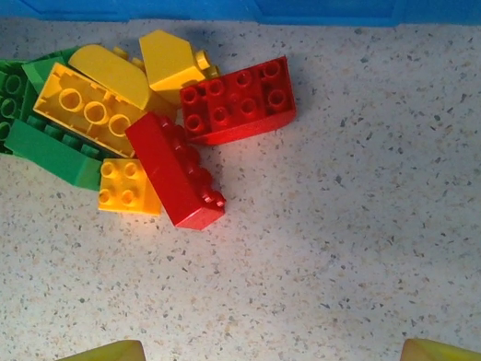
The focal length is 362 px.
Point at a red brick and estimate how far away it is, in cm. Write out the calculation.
Position in the image: (175, 170)
Edge pixels: (144, 116), (207, 226)
Span in pixels = sqrt((207 - 144)^2 + (226 - 116)^2) = 127 px
True span ≈ 6.9 cm
Depth = focal length * true span / span in pixels = 362 * 6.9 / 127 = 19.7 cm
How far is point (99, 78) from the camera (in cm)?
20.6
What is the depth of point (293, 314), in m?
0.198
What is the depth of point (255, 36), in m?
0.216
